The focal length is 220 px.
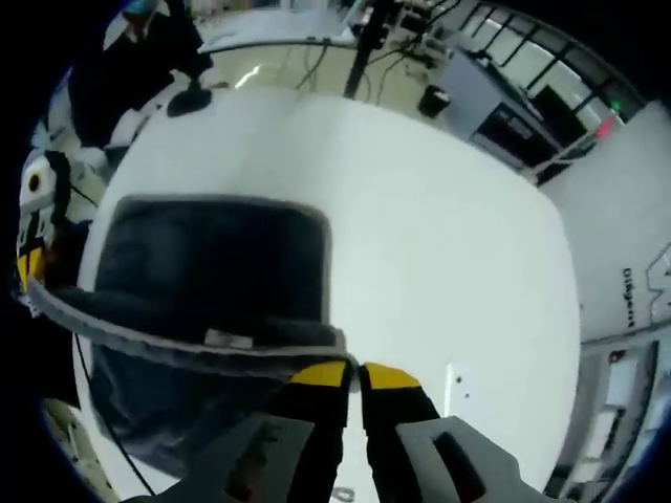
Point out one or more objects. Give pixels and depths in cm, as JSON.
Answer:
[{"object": "white table", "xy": [451, 241], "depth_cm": 30.2}]

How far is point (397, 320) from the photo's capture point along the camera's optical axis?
0.24 metres

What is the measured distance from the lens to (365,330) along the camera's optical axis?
23.2cm

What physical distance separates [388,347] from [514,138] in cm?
220.7

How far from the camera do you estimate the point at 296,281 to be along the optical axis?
22.3 centimetres

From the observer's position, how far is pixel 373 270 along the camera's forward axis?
0.838 feet

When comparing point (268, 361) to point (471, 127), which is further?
point (471, 127)

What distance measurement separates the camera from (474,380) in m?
0.25

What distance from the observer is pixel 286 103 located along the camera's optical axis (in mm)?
308

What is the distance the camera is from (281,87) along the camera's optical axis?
1.049 ft

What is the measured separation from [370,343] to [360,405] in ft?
0.24

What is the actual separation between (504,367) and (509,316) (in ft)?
0.28

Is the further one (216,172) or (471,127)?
(471,127)

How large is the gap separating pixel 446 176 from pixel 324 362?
0.36 metres

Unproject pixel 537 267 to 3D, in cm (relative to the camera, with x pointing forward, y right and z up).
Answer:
(36.5, 41.6, -1.4)

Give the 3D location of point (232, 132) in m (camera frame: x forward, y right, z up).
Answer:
(0.263, -0.182, 0.199)

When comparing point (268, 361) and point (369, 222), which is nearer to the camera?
point (268, 361)

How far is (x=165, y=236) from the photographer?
0.19 metres
